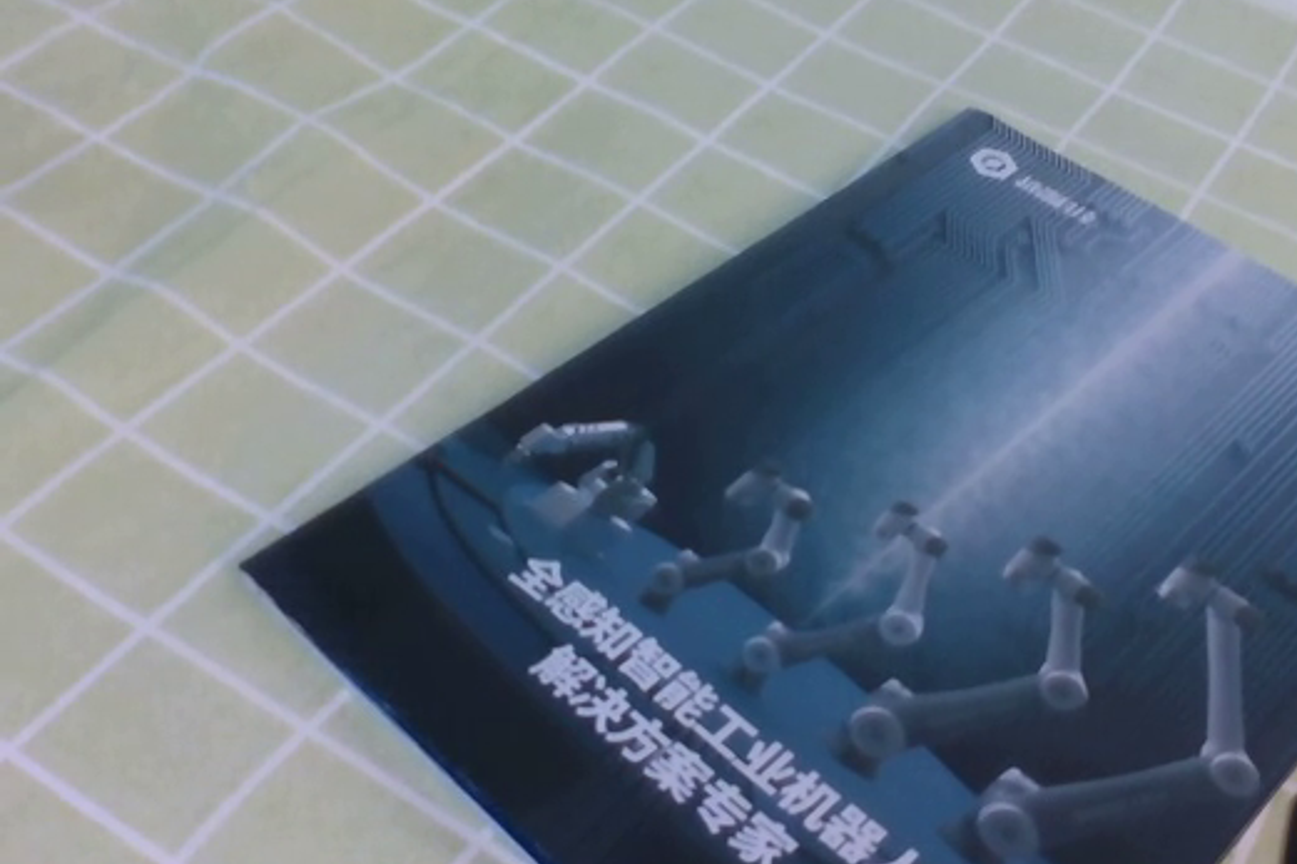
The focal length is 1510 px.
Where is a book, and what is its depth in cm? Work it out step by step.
Pixel: (882, 618)
Endpoints: (626, 325), (1249, 821)
Apparent span = sqrt((1249 - 626)^2 + (821 - 325)^2) = 796 px
Actual span ≈ 20.9 cm
Distance from the camera = focal length * actual span / apparent span = 1510 * 20.9 / 796 = 39.6 cm
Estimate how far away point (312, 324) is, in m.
0.41
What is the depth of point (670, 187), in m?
0.46
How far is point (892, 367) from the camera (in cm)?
42.3
